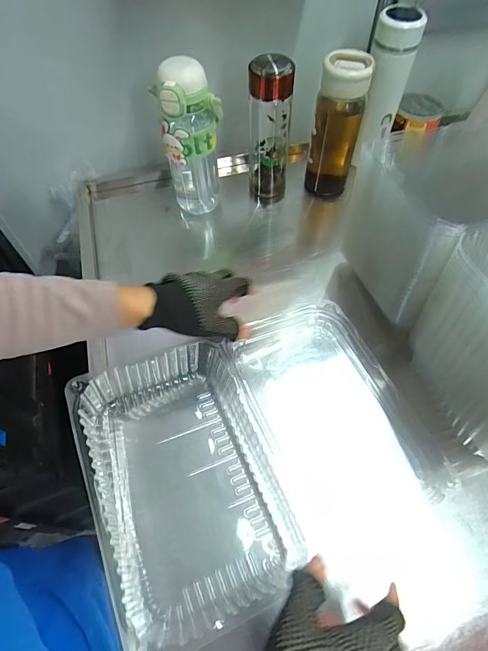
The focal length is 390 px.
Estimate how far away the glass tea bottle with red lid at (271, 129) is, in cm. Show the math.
Opposite edges: (271, 53), (271, 204)
True size ≈ 24.1 cm
Size in pixels = 204 - 53 = 151 px
Depth = focal length * true size / size in pixels = 390 * 24.1 / 151 = 62.2 cm
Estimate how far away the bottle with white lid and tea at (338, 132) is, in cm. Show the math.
Opposite edges: (352, 48), (317, 197)
True size ≈ 23.8 cm
Size in pixels = sqrt((352 - 317)^2 + (197 - 48)^2) = 153 px
Depth = focal length * true size / size in pixels = 390 * 23.8 / 153 = 60.7 cm
